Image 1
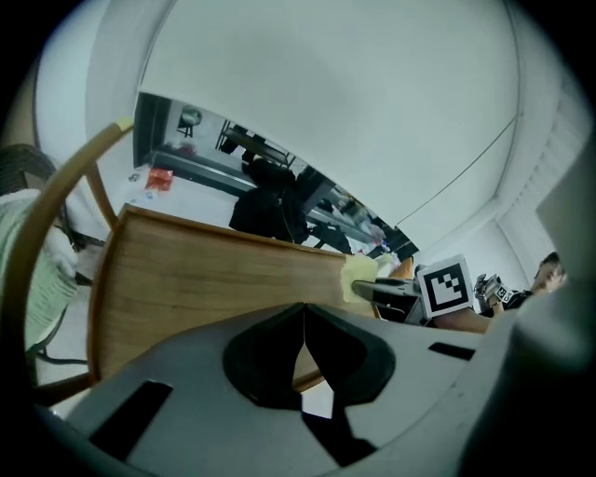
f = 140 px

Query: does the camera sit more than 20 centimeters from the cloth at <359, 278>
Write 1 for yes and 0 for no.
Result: 1
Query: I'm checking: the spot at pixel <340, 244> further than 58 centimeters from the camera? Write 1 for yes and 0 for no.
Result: 1
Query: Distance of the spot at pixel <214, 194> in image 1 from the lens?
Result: about 60.9 centimeters
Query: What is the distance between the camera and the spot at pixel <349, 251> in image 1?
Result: about 104.9 centimeters
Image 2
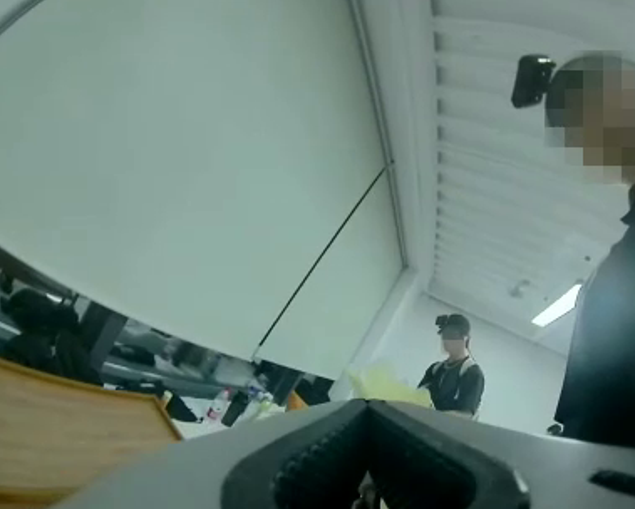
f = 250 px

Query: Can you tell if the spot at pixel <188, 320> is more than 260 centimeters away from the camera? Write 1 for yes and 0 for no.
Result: 0
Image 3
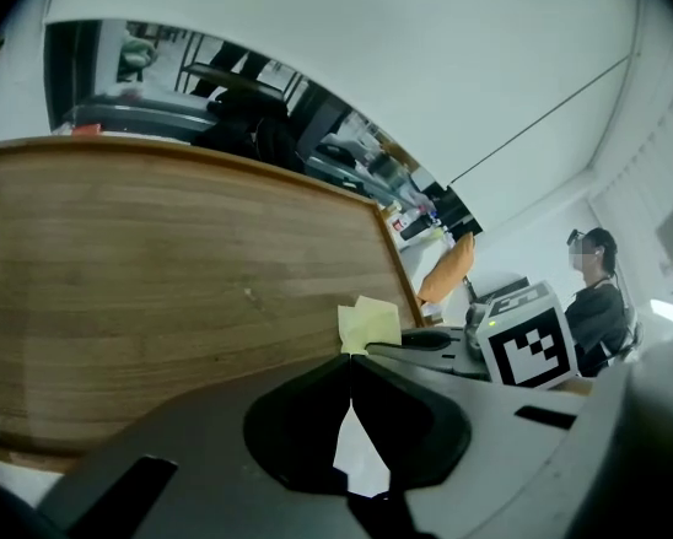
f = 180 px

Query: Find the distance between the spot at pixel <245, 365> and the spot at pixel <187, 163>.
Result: about 22.4 centimeters
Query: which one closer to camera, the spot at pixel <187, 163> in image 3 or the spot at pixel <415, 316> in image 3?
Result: the spot at pixel <187, 163> in image 3
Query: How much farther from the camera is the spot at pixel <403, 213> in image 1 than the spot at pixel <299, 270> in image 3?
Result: 77.0 centimeters
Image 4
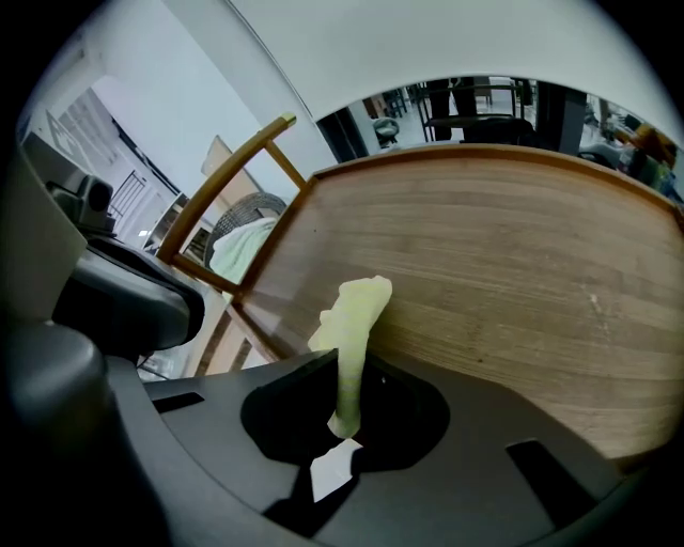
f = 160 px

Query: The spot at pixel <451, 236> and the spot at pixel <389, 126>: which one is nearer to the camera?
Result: the spot at pixel <451, 236>
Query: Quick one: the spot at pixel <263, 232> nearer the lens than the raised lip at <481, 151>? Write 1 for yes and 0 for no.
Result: 0
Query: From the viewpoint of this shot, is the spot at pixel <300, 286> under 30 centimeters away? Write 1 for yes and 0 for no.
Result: 1
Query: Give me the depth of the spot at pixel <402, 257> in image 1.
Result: about 206.3 centimeters
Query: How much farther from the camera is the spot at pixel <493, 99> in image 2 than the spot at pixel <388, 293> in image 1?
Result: 112.3 centimeters
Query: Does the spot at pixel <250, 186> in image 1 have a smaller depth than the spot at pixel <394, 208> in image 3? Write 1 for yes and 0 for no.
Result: 0
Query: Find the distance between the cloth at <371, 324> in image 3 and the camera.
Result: about 20.9 centimeters
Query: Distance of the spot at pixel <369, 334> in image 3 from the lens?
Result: about 20.6 centimeters
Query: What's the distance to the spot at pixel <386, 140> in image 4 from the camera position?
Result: about 107.5 centimeters
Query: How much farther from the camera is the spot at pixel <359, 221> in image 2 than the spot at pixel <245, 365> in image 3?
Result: 184.5 centimeters
